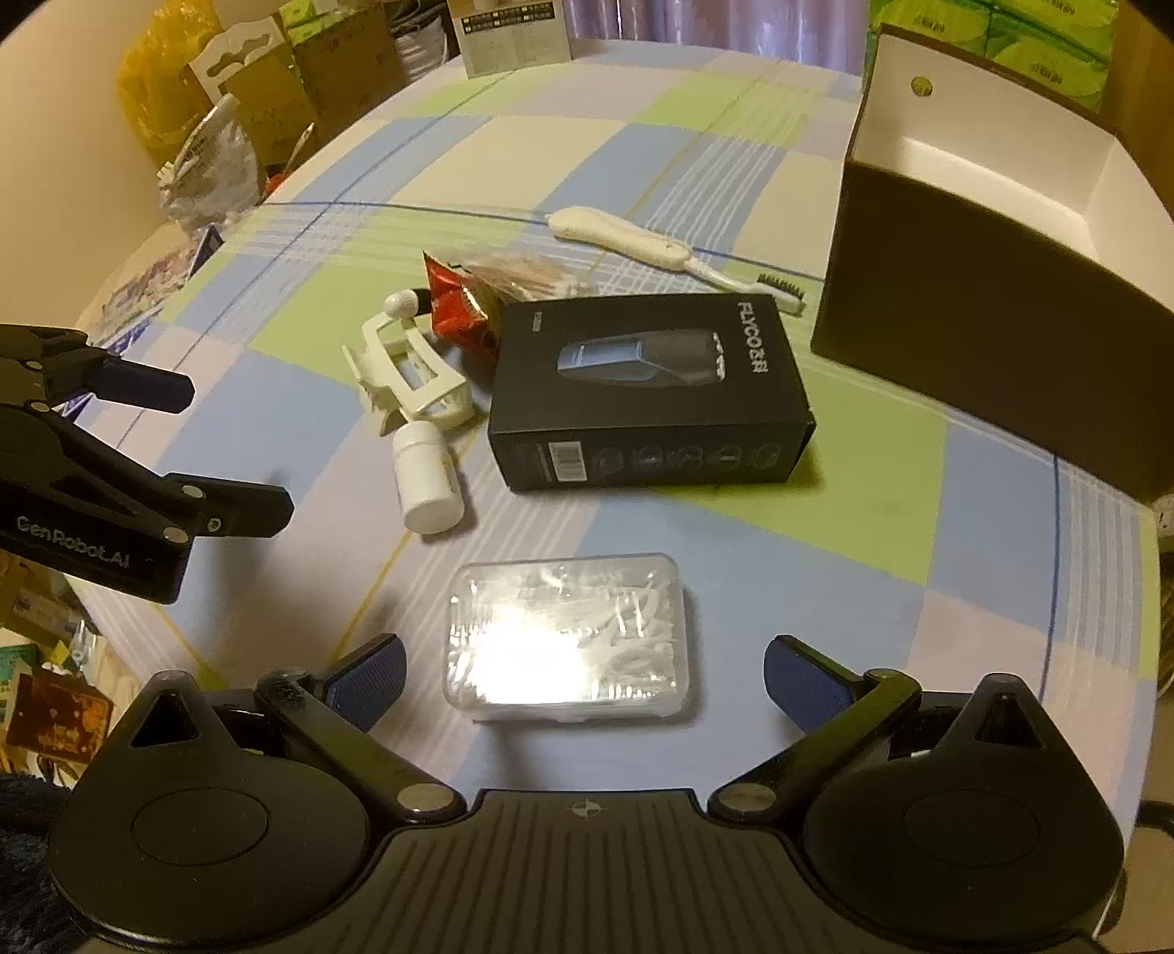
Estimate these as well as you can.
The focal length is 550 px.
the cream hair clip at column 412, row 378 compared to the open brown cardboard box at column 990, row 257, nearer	The open brown cardboard box.
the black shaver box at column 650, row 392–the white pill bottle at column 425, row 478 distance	4.0 inches.
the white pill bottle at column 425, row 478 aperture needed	1.1 inches.
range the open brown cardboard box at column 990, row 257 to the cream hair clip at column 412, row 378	10.8 inches.
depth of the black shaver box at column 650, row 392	8.4 inches.
